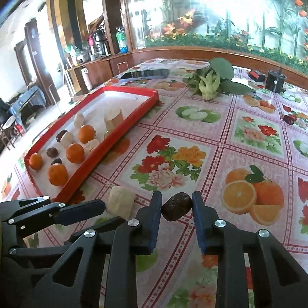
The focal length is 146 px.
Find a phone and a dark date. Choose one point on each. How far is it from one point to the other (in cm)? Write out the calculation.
Phone: pixel (144, 74), depth ≈ 41.8 cm
Dark date: pixel (176, 209), depth ≈ 10.7 cm
Difference across the image ≈ 33.1 cm
Depth difference = 41.8 − 10.7 = 31.1 cm
Total distance = √(difference across the image² + depth difference²) = √(33.1² + 31.1²) = 45.4 cm
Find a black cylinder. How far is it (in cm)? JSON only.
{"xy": [275, 81], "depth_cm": 31.5}
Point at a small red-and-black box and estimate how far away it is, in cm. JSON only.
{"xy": [257, 75], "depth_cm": 37.0}
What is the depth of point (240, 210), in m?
0.149
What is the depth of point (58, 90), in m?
2.717
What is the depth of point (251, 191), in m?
0.162
